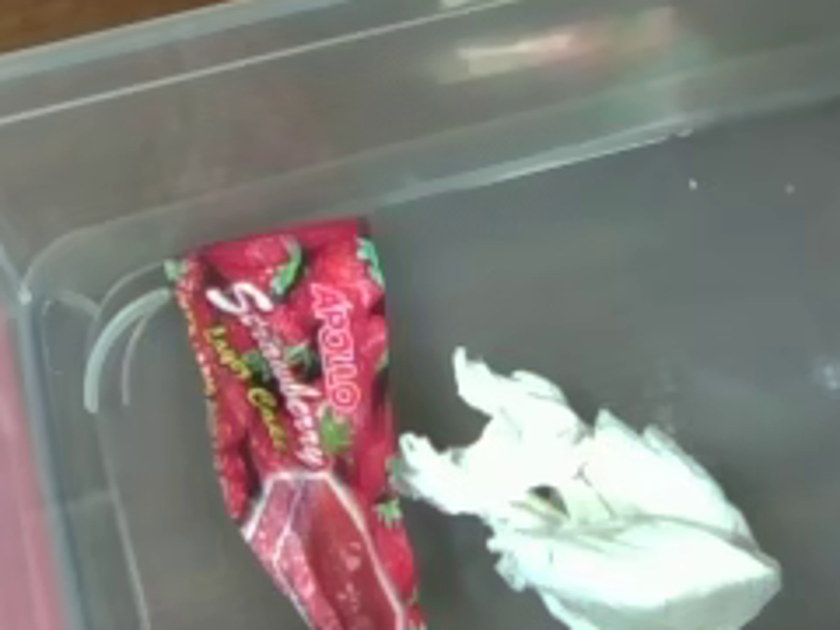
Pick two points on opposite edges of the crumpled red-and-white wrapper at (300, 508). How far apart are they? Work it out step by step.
True span ≈ 4.0 cm
Opposite edges: (234, 524), (395, 487)
Span in pixels = √((395 - 234)² + (524 - 487)²) = 165 px
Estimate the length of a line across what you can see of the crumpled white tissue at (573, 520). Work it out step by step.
True span ≈ 5.1 cm
Opposite edges: (514, 588), (656, 428)
Span in pixels = √((656 - 514)² + (588 - 428)²) = 214 px
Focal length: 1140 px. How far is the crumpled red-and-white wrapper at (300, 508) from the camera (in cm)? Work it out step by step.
Distance from the camera = focal length × true span / span in pixels = 1140 × 4.0 / 165 = 27.6 cm
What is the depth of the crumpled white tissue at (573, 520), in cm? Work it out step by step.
Distance from the camera = focal length × true span / span in pixels = 1140 × 5.1 / 214 = 27.2 cm
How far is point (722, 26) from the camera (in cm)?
29.4
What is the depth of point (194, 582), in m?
0.281
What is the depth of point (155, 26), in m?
0.233
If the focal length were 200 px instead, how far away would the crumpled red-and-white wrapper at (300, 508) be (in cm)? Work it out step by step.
Distance from the camera = focal length × true span / span in pixels = 200 × 4.0 / 165 = 4.8 cm
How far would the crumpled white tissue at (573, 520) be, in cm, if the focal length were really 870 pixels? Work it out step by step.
Distance from the camera = focal length × true span / span in pixels = 870 × 5.1 / 214 = 20.7 cm
